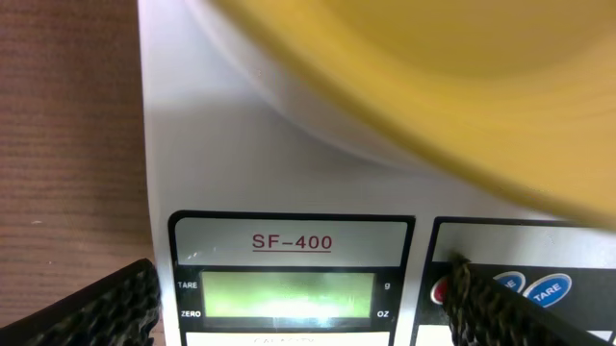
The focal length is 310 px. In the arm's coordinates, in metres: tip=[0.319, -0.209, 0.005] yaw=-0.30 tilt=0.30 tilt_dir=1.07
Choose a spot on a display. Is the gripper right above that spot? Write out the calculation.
Display: pixel (325, 296)
Where the gripper would land: (307, 283)
Error right in the image ≈ 0.006 m
Error up in the image ≈ -0.002 m
Image right, in the arm's axes = (cos(yaw), sin(yaw)) = (cos(-0.30), sin(-0.30)) = (0.955, -0.296)
Image up, in the arm's axes = (-sin(yaw), cos(yaw)) = (0.296, 0.955)
Move = error right × image right + error up × image up = 0.006 × (0.955, -0.296) + (-0.002) × (0.296, 0.955) = (0.005, -0.004) m
Target = tip + move = (0.319, -0.209) + (0.005, -0.004) = (0.324, -0.213) m
Distance to move = √(0.005² + (-0.004)²) = 0.006 m
Lined up (within 0.02 m)? 0.006 < 0.02, so yes
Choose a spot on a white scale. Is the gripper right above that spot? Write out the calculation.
White scale: pixel (295, 225)
Where the gripper would land: (307, 283)
Error right in the image ≈ -0.003 m
Error up in the image ≈ 0.021 m
Image right, in the arm's axes = (cos(yaw), sin(yaw)) = (cos(-0.30), sin(-0.30)) = (0.955, -0.296)
Image up, in the arm's axes = (-sin(yaw), cos(yaw)) = (0.296, 0.955)
Move = error right × image right + error up × image up = -0.003 × (0.955, -0.296) + 0.021 × (0.296, 0.955) = (0.003, 0.021) m
Target = tip + move = (0.319, -0.209) + (0.003, 0.021) = (0.322, -0.188) m
Distance to move = √(0.003² + 0.021²) = 0.021 m
Lined up (within 0.02 m)? 0.021 ≥ 0.02, so no
